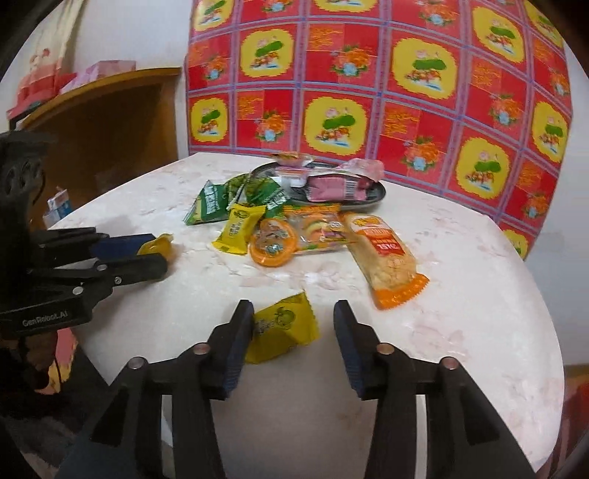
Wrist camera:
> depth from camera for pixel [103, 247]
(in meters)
0.127 m
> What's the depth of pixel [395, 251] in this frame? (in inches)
6.2 in
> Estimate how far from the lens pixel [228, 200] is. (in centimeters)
19.9 cm
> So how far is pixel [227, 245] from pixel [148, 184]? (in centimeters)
24.1 cm
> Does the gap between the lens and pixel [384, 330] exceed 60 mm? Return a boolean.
true
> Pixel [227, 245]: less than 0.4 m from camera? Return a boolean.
true
